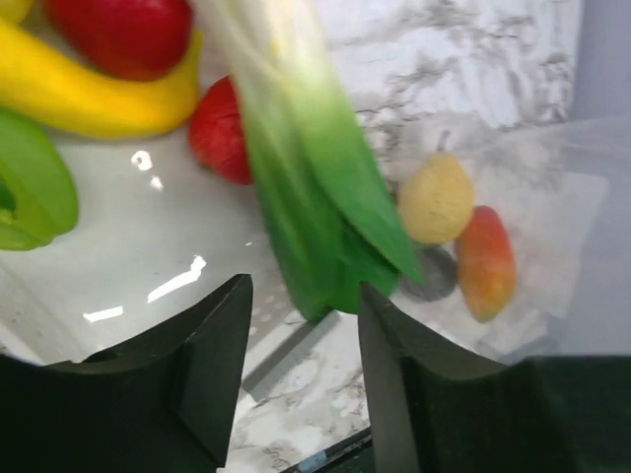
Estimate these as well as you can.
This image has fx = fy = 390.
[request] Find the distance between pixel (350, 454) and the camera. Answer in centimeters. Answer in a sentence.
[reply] In camera coordinates, pixel (350, 454) has a depth of 42.9 cm.
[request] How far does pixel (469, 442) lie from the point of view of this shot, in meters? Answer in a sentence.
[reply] Pixel (469, 442) lies at roughly 0.048 m from the camera.
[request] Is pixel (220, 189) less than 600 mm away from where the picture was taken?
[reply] yes
